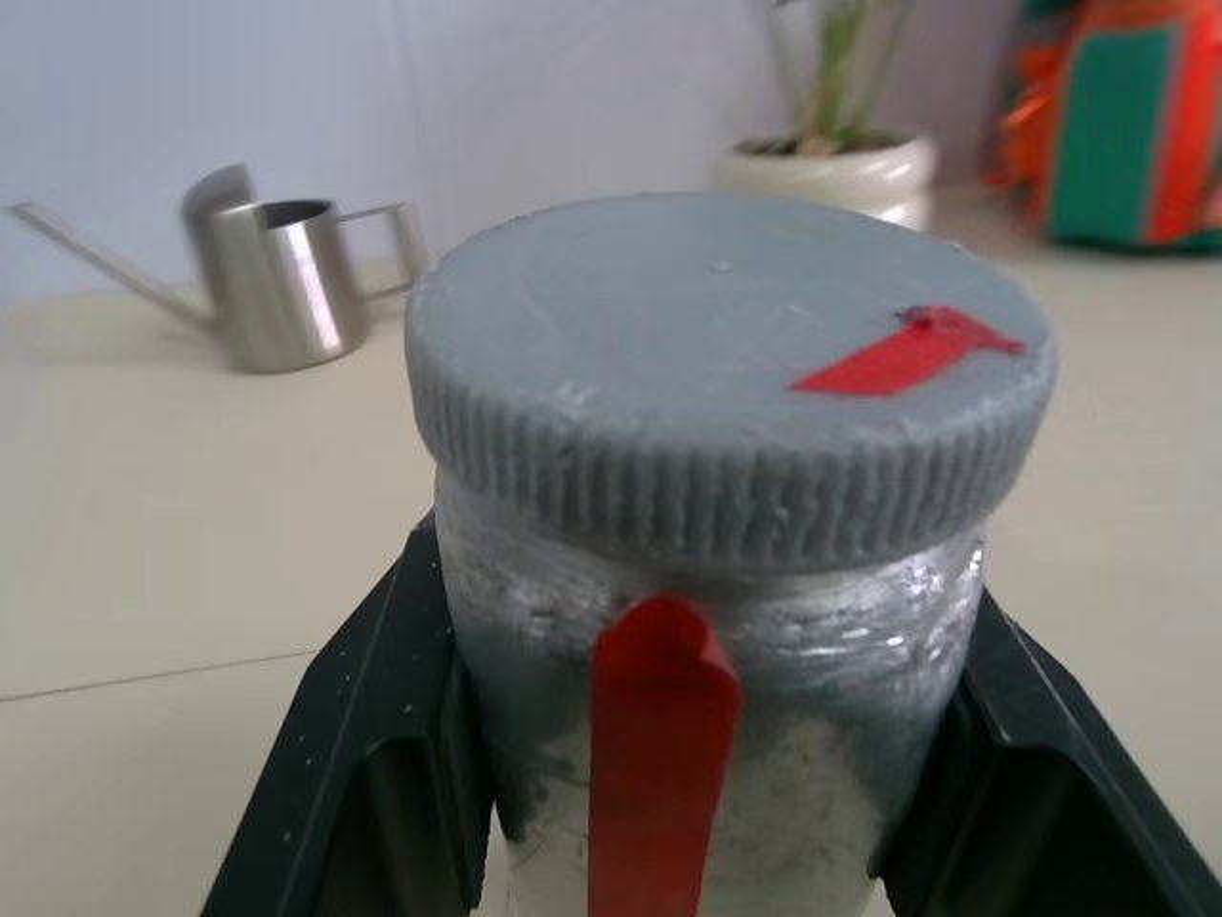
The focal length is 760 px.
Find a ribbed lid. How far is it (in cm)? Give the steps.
Pixel: (690, 325)
Edge pixels: (406, 357), (1042, 406)
Size in the image = sqrt((1042 - 406)**2 + (406 - 357)**2) = 638 px
Physical size ~ 4.7 cm
Distance = focal length * physical size / size in the image = 760 * 4.7 / 638 = 5.6 cm
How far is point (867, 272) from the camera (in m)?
0.064
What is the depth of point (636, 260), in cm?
6.5
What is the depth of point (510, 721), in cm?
6.3
